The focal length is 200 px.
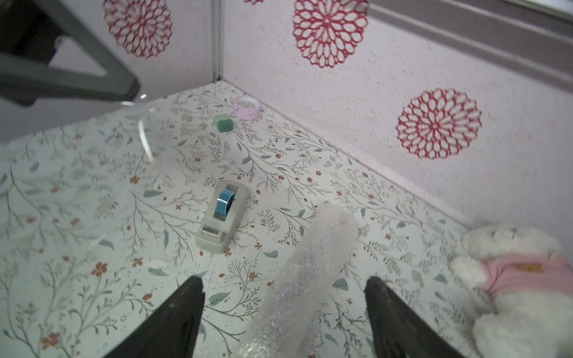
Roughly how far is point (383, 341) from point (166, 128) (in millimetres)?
592

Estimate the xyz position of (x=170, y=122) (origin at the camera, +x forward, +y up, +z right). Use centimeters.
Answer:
(54.5, 13.5, -30.9)

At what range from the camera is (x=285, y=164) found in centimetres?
53.5

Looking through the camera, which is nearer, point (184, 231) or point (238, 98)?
point (184, 231)

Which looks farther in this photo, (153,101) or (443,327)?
(153,101)

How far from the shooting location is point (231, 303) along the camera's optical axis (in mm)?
301

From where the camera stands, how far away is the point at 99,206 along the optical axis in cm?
35.2

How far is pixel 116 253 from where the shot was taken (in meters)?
0.31

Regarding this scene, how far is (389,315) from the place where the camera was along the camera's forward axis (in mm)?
75

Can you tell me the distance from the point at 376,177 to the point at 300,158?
0.23 m

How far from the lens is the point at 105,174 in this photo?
397 mm

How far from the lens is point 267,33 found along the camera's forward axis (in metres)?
0.63

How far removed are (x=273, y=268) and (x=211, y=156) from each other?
294 mm

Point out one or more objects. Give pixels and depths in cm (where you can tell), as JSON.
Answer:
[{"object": "green block", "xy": [223, 123], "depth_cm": 55.4}, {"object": "pink round tin", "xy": [248, 106], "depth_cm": 63.2}, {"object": "thin clear tape strip", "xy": [142, 130]}]

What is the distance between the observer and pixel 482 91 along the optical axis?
435 mm

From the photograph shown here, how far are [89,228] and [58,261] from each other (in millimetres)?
52

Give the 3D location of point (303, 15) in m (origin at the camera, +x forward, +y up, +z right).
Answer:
(0.557, 0.415, 0.054)

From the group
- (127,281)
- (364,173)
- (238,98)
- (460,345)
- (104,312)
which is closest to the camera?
(104,312)
